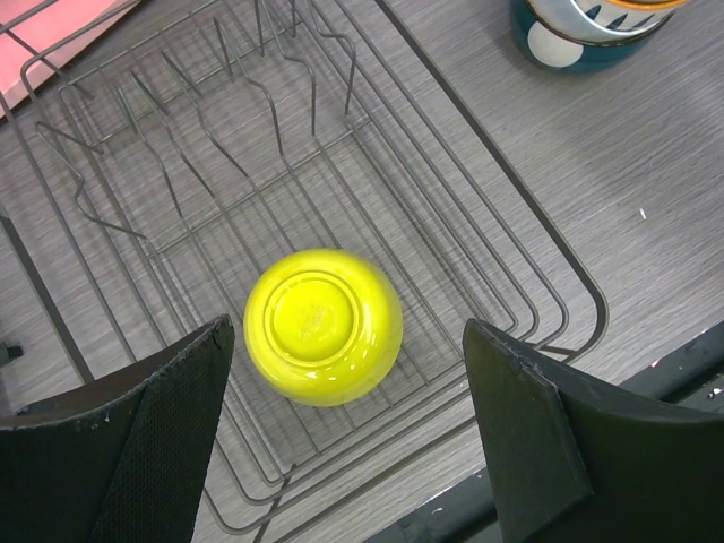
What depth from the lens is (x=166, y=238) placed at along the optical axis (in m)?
0.362

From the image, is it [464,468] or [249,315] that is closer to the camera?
[249,315]

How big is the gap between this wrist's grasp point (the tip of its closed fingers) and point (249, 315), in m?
0.148

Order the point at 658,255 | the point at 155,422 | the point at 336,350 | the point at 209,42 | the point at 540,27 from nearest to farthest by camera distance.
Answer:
the point at 155,422 < the point at 336,350 < the point at 540,27 < the point at 658,255 < the point at 209,42

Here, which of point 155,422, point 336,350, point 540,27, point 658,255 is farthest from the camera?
point 658,255

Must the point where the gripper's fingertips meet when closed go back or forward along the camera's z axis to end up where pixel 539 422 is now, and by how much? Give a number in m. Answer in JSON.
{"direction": "back", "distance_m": 0.057}

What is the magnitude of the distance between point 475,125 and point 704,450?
1.001ft

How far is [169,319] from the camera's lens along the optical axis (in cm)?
35.1

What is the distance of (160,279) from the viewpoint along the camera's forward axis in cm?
35.7

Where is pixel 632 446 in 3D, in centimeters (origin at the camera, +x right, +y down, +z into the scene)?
(3.8, 2.4, 6.2)

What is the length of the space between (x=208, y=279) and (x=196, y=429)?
25.4 centimetres

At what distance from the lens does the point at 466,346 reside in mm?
148

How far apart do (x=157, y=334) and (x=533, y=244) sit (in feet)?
0.965

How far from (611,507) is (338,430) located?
27.8 centimetres

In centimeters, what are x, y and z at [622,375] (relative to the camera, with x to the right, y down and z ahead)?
(19.0, 7.4, 32.2)

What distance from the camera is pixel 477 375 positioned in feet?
0.446

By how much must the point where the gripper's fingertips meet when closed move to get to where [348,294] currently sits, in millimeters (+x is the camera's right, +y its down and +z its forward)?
(-5, -6, 122)

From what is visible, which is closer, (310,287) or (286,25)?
(310,287)

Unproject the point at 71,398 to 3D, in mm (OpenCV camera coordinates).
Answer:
(-55, 24, 83)

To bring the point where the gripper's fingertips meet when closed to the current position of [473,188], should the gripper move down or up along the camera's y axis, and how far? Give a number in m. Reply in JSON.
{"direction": "up", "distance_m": 0.086}

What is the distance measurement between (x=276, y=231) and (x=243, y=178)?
54 millimetres

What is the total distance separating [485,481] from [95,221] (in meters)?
0.357

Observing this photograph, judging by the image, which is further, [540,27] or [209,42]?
[209,42]

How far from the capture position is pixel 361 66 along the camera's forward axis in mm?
374

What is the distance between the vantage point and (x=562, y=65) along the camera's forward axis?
0.325 metres

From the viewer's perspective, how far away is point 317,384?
0.877 ft

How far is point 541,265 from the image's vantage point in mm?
339
